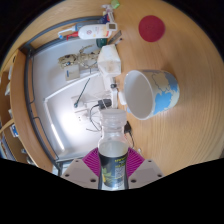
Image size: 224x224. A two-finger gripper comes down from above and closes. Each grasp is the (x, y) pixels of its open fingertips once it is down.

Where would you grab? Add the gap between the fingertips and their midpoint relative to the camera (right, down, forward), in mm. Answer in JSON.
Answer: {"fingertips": [[142, 68], [153, 117]], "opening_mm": 90, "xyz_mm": [63, -33, 141]}

